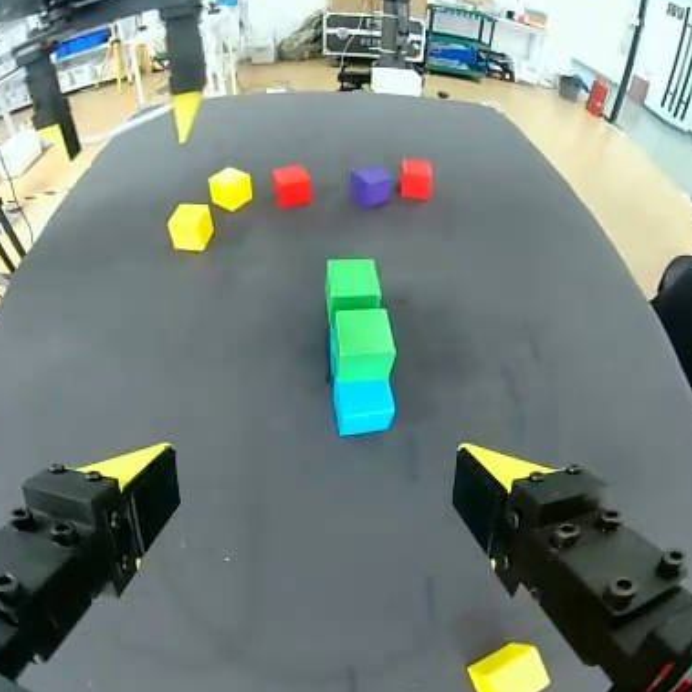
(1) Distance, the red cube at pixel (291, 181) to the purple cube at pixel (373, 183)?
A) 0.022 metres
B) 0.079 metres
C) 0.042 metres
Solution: B) 0.079 metres
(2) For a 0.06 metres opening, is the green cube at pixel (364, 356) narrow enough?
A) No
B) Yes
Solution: B) Yes
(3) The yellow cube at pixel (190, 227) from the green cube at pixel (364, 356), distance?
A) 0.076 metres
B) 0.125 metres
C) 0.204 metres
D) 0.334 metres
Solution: C) 0.204 metres
